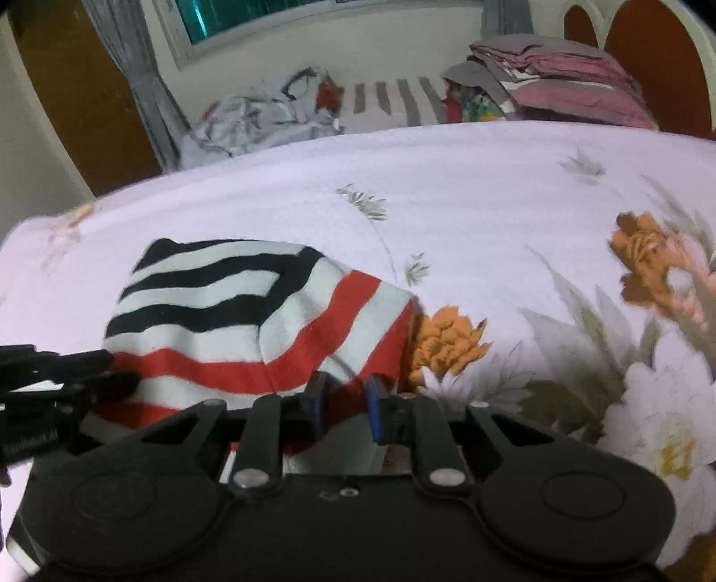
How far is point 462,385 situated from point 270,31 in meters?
1.795

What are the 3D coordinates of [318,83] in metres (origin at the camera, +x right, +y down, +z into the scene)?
(-0.143, -0.875, 1.104)

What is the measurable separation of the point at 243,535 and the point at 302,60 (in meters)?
1.804

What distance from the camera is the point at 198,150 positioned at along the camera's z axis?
3.280 feet

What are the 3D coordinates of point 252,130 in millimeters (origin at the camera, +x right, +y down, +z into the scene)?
(-368, -623, 1043)

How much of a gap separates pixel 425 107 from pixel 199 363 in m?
1.233

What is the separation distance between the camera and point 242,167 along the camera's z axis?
368 mm

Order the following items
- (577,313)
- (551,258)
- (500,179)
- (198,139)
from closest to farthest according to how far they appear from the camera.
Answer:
(577,313) < (551,258) < (500,179) < (198,139)

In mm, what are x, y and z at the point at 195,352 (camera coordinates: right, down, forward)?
(-94, 28, 180)

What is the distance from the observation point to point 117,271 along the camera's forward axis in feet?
0.985

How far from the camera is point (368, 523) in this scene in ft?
0.150

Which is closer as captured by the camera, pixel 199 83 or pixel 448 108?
pixel 448 108

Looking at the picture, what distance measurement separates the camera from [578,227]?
21.3cm

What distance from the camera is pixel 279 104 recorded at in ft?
3.539

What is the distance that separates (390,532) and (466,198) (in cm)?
26.0

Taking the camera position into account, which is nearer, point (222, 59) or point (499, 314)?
point (499, 314)

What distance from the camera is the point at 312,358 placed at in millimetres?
153

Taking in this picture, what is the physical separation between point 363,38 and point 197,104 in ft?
3.179

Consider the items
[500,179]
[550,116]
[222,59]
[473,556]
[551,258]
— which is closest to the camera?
[473,556]

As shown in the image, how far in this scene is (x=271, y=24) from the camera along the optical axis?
117.1cm

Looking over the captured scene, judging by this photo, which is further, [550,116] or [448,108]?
[448,108]

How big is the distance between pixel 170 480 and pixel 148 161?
2313mm

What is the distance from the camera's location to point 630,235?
19.5 centimetres
